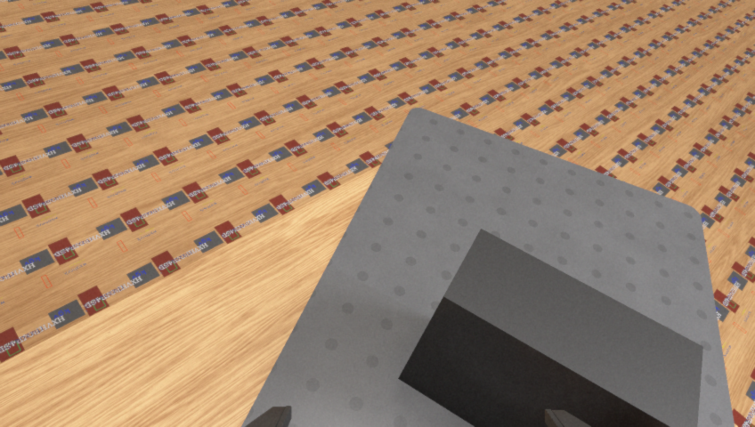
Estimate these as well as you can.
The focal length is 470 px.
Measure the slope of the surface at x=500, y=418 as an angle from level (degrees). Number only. 90
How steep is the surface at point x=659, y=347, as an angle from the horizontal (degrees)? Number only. 0
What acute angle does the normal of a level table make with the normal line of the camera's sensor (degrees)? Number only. 41
